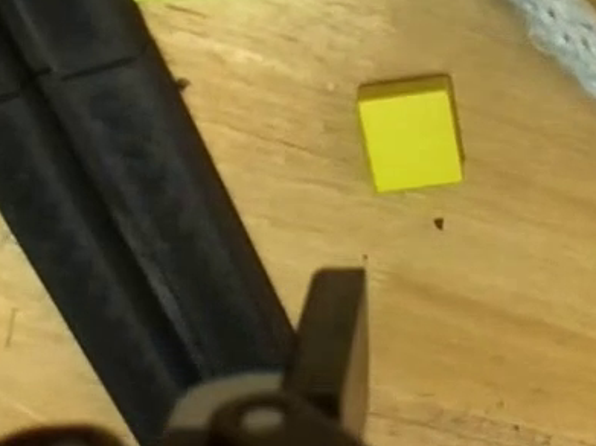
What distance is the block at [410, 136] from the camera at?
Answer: 33.2 cm
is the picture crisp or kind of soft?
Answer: kind of soft and blurry
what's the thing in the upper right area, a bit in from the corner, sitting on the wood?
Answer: a yellow block
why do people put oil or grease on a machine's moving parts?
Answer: it cuts down friction so the parts move smoothly and wear out more slowly.
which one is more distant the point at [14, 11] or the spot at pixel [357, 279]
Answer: The point at [14, 11]
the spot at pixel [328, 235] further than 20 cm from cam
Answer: Yes
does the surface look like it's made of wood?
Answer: yes, it does
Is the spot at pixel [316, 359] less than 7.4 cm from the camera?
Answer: No
